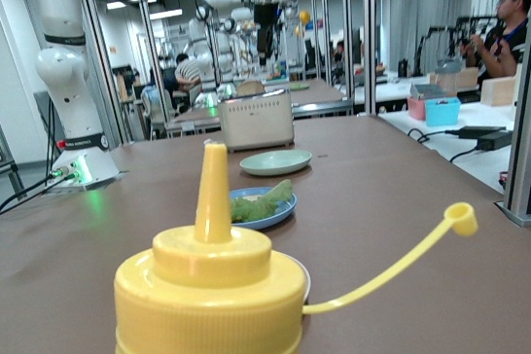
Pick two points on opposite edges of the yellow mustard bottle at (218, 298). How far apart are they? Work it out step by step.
Real span ≈ 4.8 cm
Opposite edges: (116, 298), (302, 298)
Span in pixels = 302 - 116 = 186 px
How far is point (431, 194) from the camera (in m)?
0.719
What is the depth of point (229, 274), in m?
0.094
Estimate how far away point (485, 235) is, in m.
0.549
